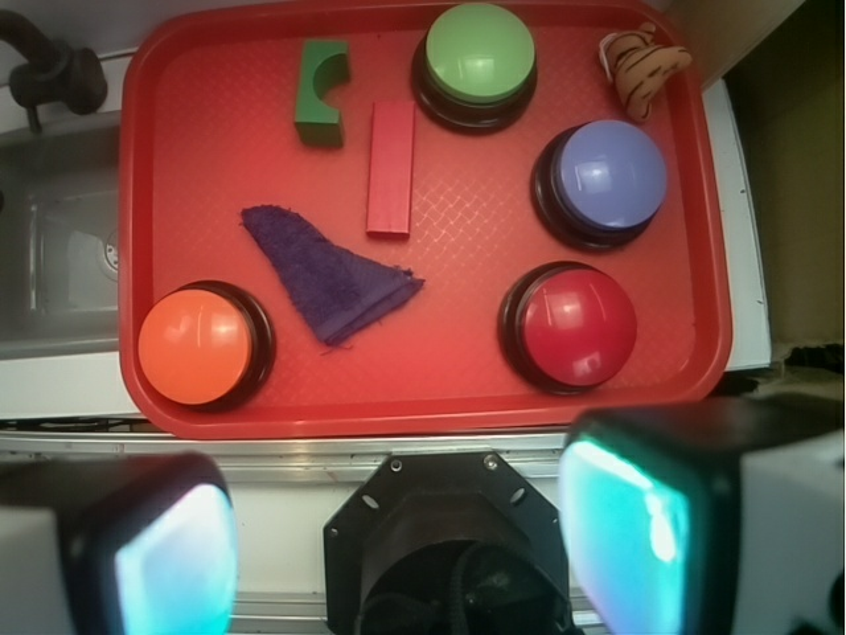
Prompt: How wide does the long red block @ x=390, y=171 measure? (Unit: mm) Leave out the unit.
Response: 27

Prompt: distance camera the red tray
(Unit: mm) Leave out the unit.
Response: 291

Prompt: Give me the depth of the pale green button. (Unit: mm) Leave out the unit.
Response: 271

Prompt: I'd like the distance from the camera to the small striped toy. (Unit: mm) Leave out the unit.
Response: 269

